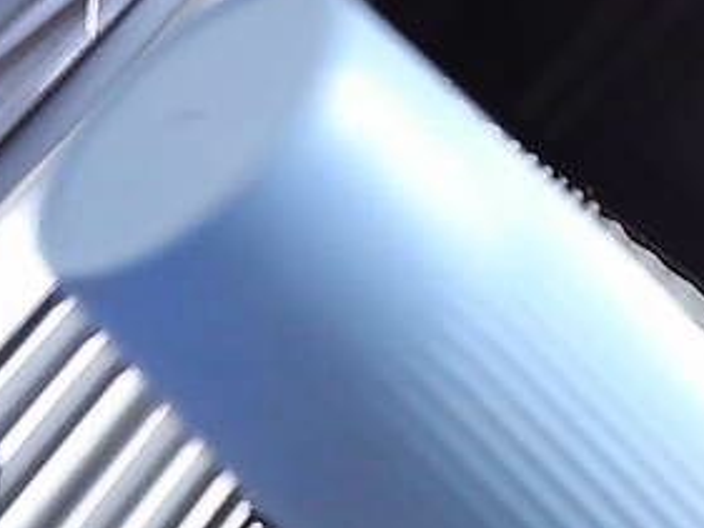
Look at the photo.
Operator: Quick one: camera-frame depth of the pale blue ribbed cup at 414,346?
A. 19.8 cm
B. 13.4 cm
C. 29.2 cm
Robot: A. 19.8 cm
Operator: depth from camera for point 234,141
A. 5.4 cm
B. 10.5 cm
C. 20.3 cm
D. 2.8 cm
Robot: C. 20.3 cm
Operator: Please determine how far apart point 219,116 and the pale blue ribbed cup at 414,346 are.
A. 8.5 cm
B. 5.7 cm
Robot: B. 5.7 cm
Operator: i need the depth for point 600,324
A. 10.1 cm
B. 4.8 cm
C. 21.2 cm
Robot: C. 21.2 cm
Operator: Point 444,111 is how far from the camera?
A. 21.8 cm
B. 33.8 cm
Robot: A. 21.8 cm
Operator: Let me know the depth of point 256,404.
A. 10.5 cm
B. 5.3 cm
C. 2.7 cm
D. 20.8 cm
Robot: D. 20.8 cm
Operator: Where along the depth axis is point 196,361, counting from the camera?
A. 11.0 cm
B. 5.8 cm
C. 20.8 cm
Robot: C. 20.8 cm
